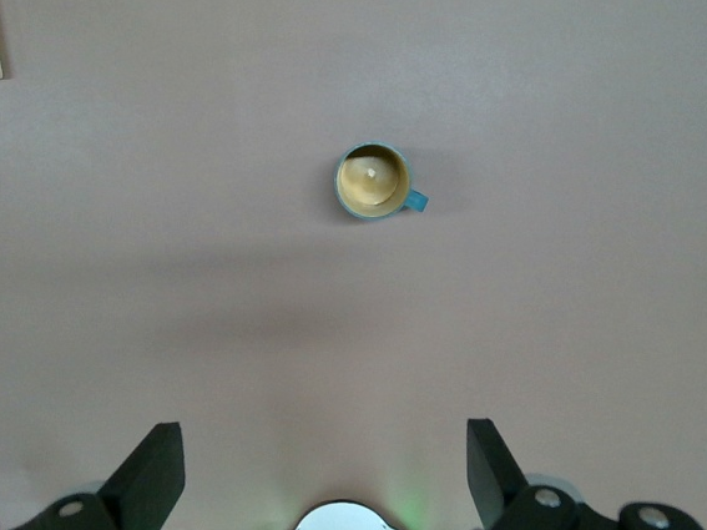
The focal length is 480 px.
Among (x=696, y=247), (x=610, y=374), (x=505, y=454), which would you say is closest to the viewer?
(x=505, y=454)

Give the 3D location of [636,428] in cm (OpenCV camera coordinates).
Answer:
(39.7, 22.9, 67.4)

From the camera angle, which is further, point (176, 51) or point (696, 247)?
point (696, 247)

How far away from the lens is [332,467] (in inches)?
27.40

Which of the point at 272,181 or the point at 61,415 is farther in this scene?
the point at 61,415

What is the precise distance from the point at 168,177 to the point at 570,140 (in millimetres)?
501

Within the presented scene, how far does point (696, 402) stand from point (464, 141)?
488mm

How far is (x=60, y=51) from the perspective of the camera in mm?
570

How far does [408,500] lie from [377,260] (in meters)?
0.36

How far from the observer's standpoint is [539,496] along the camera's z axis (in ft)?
0.35

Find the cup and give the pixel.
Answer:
[370,181]

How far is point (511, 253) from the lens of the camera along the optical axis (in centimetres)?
61.9

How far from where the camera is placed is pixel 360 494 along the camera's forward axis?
706mm

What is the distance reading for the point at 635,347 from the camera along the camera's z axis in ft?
2.12

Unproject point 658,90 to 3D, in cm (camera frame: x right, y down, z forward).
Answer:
(36.8, -21.1, 56.9)

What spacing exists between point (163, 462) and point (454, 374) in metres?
0.56

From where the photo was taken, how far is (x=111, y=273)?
63.4 cm

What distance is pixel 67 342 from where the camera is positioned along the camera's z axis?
25.88 inches
